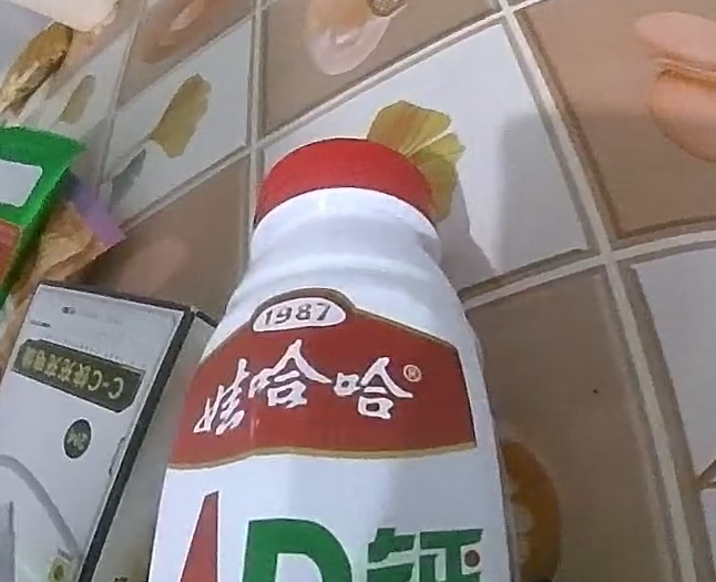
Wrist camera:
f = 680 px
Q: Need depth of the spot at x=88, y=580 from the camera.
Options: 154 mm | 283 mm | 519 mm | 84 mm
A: 154 mm
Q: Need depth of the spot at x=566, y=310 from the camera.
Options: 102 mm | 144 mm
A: 144 mm
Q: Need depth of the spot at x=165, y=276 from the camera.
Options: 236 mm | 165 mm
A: 236 mm
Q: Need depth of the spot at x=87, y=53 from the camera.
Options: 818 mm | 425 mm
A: 425 mm
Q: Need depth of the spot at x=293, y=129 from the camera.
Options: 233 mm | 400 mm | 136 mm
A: 233 mm
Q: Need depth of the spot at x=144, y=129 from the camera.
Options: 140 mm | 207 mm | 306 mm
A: 306 mm
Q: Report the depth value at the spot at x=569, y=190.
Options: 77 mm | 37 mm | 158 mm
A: 158 mm
